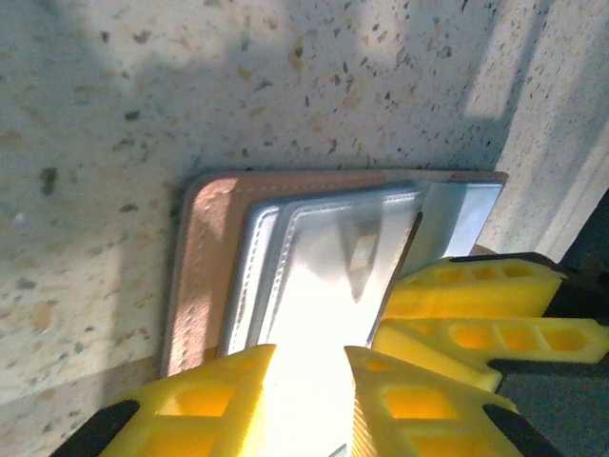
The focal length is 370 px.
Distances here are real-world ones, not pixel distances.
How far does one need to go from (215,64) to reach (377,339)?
0.096 meters

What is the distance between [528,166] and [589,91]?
0.200 feet

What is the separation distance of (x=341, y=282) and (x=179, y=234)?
0.050m

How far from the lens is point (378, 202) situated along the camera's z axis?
97mm

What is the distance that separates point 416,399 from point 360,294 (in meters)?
0.046

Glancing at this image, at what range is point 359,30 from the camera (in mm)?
78

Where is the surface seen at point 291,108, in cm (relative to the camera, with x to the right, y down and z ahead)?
(-0.3, -2.5, 7.6)

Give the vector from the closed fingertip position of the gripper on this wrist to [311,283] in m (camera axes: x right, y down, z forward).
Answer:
(0.001, -0.020, 0.002)

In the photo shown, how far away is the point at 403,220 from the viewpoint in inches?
4.38

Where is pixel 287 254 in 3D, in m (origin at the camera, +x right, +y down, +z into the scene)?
(-0.004, 0.006, 0.083)

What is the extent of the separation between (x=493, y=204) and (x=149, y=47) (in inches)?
6.29

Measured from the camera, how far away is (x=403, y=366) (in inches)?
3.00

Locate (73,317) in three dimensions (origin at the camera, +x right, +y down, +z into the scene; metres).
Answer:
(-0.042, 0.016, 0.067)

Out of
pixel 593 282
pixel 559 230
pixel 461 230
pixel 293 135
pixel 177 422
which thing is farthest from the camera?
pixel 559 230

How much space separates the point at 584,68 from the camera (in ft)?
0.612

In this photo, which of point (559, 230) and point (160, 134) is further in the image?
point (559, 230)

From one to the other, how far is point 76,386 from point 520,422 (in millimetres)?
82

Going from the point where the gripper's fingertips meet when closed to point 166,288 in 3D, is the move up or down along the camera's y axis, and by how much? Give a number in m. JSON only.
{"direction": "up", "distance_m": 0.021}

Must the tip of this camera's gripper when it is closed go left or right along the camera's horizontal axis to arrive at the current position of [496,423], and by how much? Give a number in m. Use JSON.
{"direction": "right", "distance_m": 0.029}

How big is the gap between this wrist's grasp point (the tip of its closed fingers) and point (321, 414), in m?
0.063

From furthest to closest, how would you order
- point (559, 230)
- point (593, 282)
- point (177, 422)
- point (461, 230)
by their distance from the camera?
point (559, 230) > point (461, 230) > point (593, 282) > point (177, 422)

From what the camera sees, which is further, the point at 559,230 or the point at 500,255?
the point at 559,230

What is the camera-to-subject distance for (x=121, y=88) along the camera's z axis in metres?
0.053

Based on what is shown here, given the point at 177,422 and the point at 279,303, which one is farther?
the point at 279,303

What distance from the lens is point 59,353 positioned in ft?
0.224

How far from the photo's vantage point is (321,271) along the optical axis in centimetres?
9.5

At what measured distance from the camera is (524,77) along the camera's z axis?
0.473 ft
